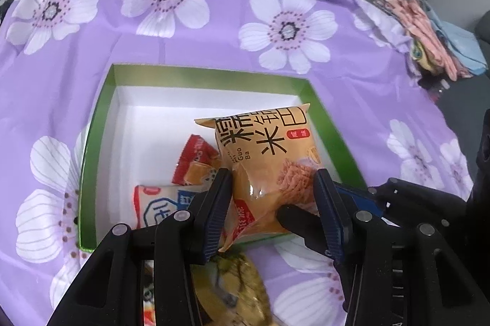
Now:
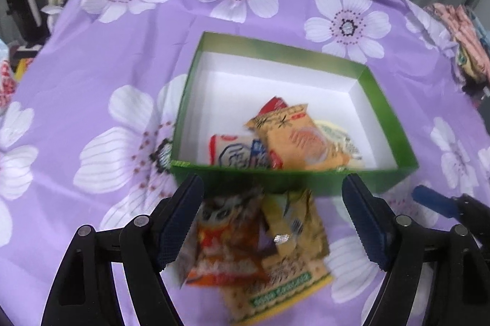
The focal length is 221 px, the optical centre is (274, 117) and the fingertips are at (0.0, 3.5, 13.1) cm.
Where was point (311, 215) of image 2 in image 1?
[246, 285]
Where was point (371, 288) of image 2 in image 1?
out of view
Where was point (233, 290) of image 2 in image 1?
out of view
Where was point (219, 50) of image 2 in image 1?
[134, 82]
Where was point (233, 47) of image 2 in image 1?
[149, 78]
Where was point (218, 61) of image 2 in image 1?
[135, 94]
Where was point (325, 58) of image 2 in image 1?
[257, 77]
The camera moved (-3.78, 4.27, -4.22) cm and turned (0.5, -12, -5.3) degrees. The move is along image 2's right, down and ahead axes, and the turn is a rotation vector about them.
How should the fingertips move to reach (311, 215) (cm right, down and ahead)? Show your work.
Same point in image 1: (246, 285)
Lens distortion: too large to triangulate
Depth by eye ≈ 17.4 cm
Right of the camera ≈ 3.3 cm
Down from the camera ≈ 8.5 cm
Offset = (right, down, depth) - fingertips = (3.3, 8.5, 17.4) - (0.0, 3.5, 13.1) = (3.3, 5.0, 4.3) cm
If I closed now, would that point be between the fingertips? no
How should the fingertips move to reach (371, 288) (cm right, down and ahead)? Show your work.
Same point in image 1: out of view, so can't triangulate
Depth by eye ≈ 17.0 cm
Right of the camera ≈ 10.7 cm
Down from the camera ≈ 18.9 cm
Offset = (right, down, depth) - fingertips = (10.7, 18.9, 17.0) - (0.0, 3.5, 13.1) = (10.7, 15.4, 3.9) cm
If I closed now, would that point be between the fingertips? no
